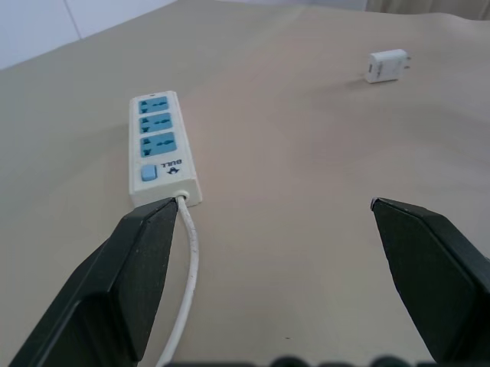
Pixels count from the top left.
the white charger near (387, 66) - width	5 cm
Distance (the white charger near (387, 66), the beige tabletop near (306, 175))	24 cm
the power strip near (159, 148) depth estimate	27 cm
